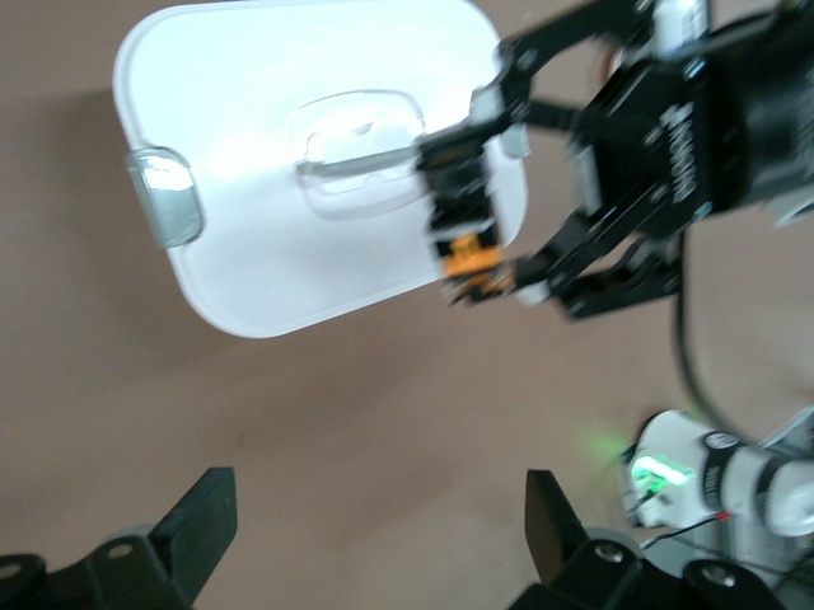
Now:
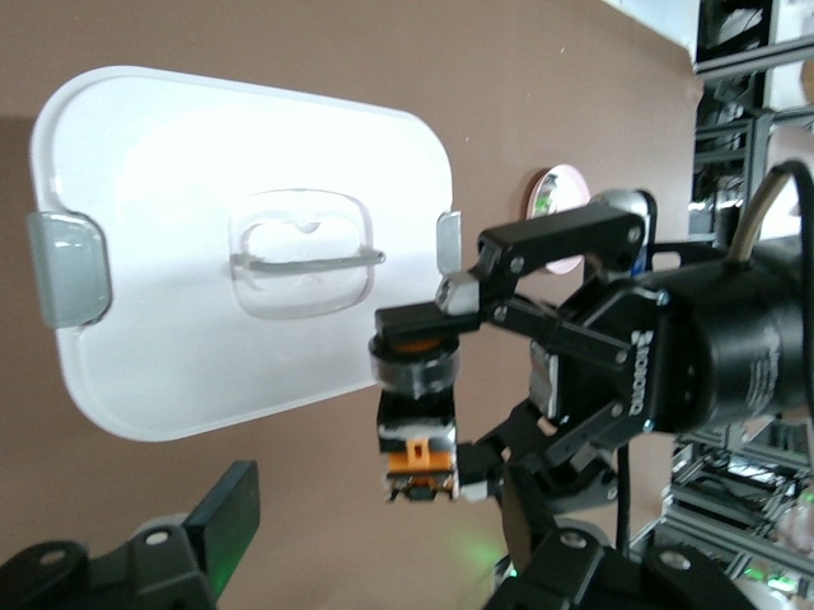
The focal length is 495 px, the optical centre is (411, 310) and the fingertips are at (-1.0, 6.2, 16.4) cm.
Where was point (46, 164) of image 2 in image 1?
[129, 108]
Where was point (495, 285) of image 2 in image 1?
[515, 83]
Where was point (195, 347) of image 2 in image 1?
[282, 252]
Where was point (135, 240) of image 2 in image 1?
[212, 163]
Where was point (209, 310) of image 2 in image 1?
[287, 218]
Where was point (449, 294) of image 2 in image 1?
[474, 105]
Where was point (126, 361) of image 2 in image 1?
[227, 269]
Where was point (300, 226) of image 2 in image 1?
[355, 129]
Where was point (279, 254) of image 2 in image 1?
[338, 157]
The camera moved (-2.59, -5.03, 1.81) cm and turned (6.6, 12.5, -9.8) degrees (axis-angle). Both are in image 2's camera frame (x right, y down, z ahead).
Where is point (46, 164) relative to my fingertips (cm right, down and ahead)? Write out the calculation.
Match in image 1: (129, 108)
Lens distortion: small
Without the rotation = (129, 108) rotated by (-6.6, -12.5, 9.8) degrees = (24, 87)
Shift in y = 87 - 164 = -77 px
Pixels from centre = 87 - 310 = -223 px
Depth = (focal length × move down - pixels from centre × move ahead) / shift = (495 × (-5.03) - (-223) × 1.81) / (-77) = (-2489.85 - (-403.63)) / (-77) = -2086.22 / (-77) = 27.1 cm
Right of the camera ≈ -20.2 cm
Down from the camera ≈ -8.1 cm
Offset = (right, down, depth) - fingertips = (-20.2, -8.1, 27.1) - (-1.0, 6.2, 16.4) = (-19.2, -14.3, 10.7) cm
Between the fingers? no
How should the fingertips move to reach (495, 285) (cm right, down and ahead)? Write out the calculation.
Match in image 1: (515, 83)
Lens distortion: small
Without the rotation = (515, 83) rotated by (-6.6, -12.5, 9.8) degrees = (434, 164)
Shift in y = 164 - 285 = -121 px
Pixels from centre = 164 - 310 = -146 px
Depth = (focal length × move down - pixels from centre × move ahead) / shift = (495 × (-5.03) - (-146) × 1.81) / (-121) = (-2489.85 - (-264.26)) / (-121) = -2225.59 / (-121) = 18.4 cm
Right of the camera = (x - centre x) × depth / focal length = (495 - 411) × 18.4 / 495 = 3.1 cm
Down from the camera = (y - centre y) × depth / focal length = (285 - 310) × 18.4 / 495 = -0.9 cm
Offset = (right, down, depth) - fingertips = (3.1, -0.9, 18.4) - (-1.0, 6.2, 16.4) = (4.1, -7.1, 2.0) cm
Between the fingers? no
